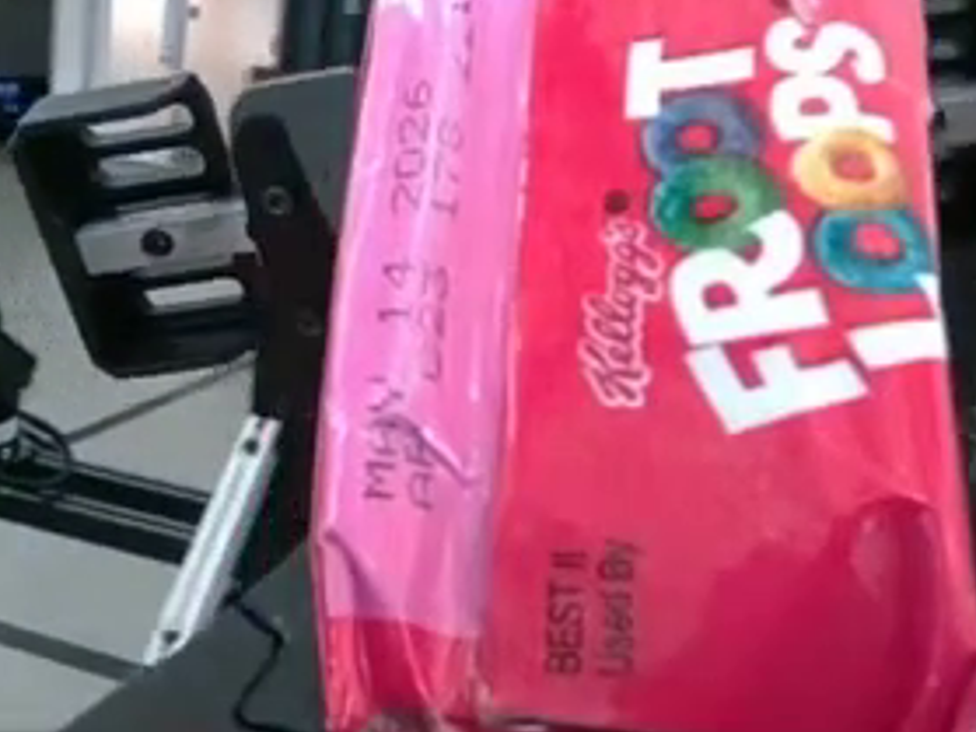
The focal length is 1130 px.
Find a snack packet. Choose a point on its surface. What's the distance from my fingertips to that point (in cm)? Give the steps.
Where the fingertips would meet: at (555, 506), depth ≈ 10.9 cm
Snack packet: at (659, 642), depth ≈ 6.3 cm
Ahead = object depth - fingertip depth = 6.3 - 10.9 = -4.6 cm
Right of the fingertips ≈ 0.1 cm
Down from the fingertips ≈ 0.0 cm
Straight-line distance = sqrt(ahead^2 + right^2 + down^2) = sqrt((-4.6)^2 + 0.1^2 + 0.0^2) = 4.6 cm
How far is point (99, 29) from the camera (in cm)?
441.2
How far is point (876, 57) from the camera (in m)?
0.075
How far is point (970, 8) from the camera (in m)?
0.184
